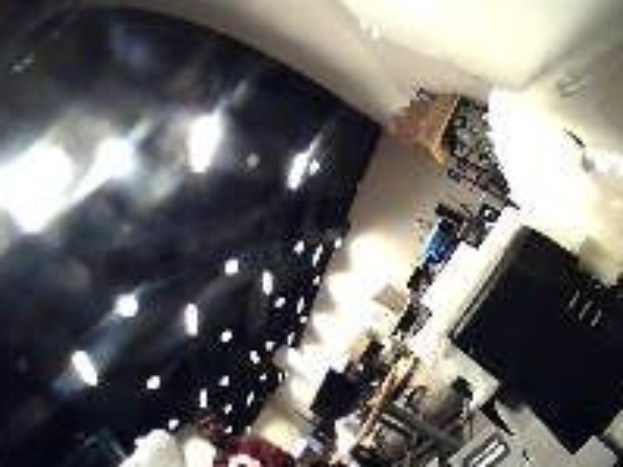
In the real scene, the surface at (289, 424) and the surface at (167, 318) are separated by 557 centimetres, point to point.
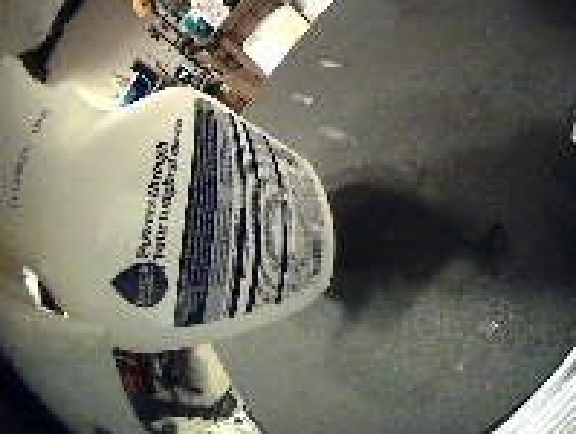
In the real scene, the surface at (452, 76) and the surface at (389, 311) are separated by 20 centimetres, point to point.
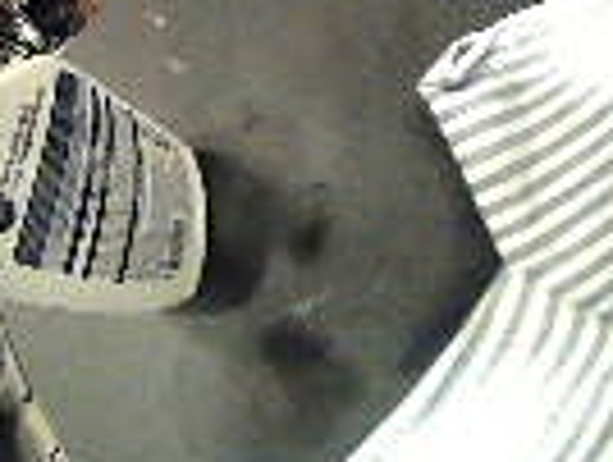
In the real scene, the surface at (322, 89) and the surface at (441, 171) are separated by 9 centimetres, point to point.
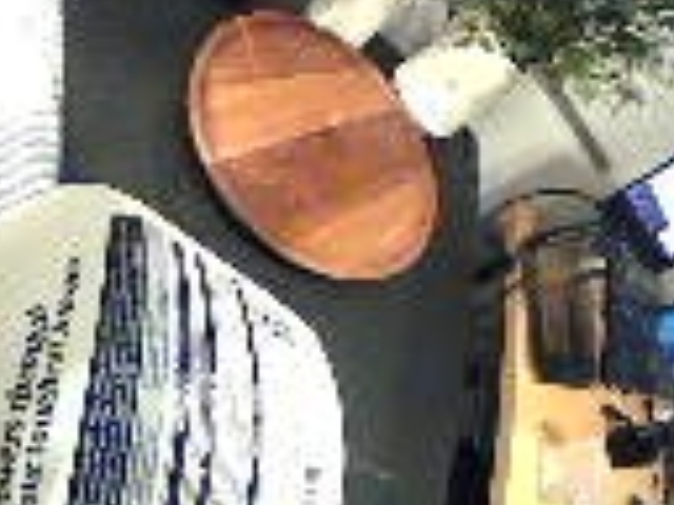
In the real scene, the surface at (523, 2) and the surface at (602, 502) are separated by 87 centimetres, point to point.
